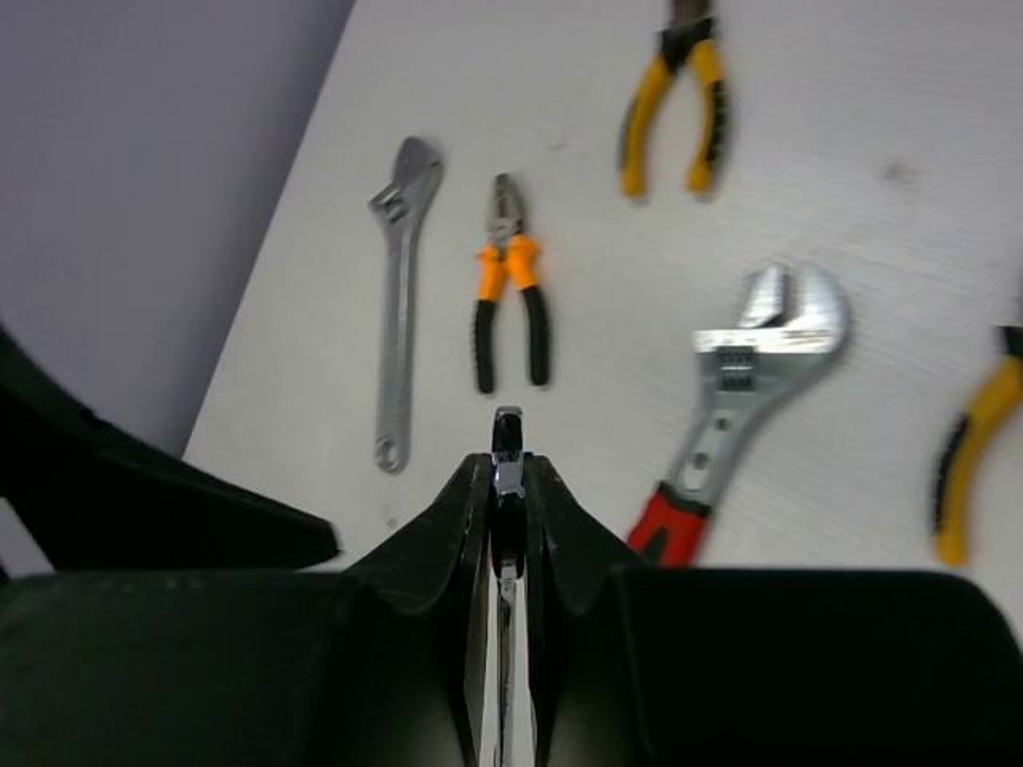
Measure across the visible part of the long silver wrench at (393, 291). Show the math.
True span ≈ 23.2 cm
Edge pixels: (374, 454), (412, 138)
Span in the image = √((412 − 374)² + (454 − 138)²) = 318 px
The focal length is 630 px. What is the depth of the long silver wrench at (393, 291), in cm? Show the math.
Distance from the camera = focal length × true span ÷ span in the image = 630 × 23.2 ÷ 318 = 46.0 cm
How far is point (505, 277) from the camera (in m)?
0.40
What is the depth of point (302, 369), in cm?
51.9
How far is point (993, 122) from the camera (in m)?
0.26
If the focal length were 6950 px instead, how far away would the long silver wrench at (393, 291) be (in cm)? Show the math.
Distance from the camera = focal length × true span ÷ span in the image = 6950 × 23.2 ÷ 318 = 507.0 cm
